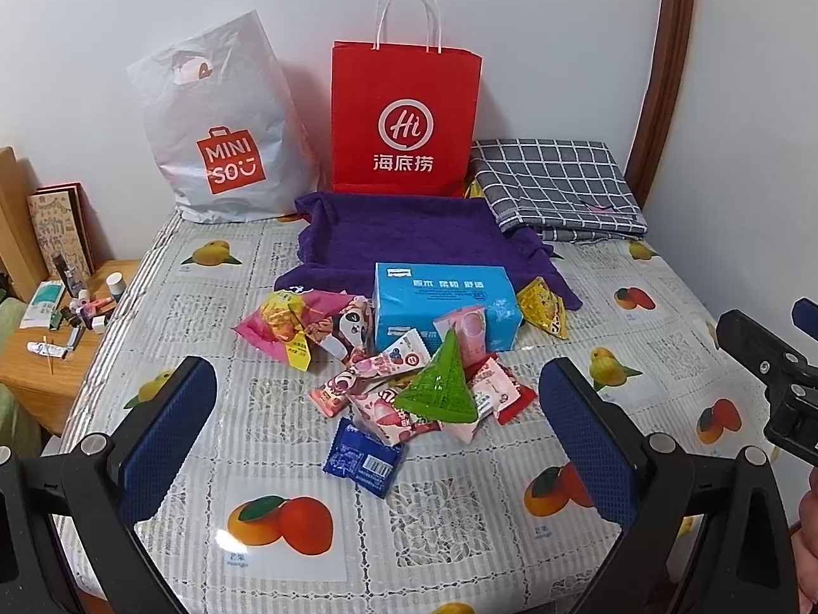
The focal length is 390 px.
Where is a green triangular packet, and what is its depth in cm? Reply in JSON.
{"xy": [443, 384], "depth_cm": 31.8}
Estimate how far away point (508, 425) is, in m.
0.331
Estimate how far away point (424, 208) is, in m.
0.638
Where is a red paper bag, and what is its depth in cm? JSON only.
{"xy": [403, 120], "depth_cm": 57.2}
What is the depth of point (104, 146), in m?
0.633
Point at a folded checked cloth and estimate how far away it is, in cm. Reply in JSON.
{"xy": [555, 186], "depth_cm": 66.6}
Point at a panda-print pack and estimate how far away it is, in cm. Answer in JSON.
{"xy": [345, 325], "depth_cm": 37.1}
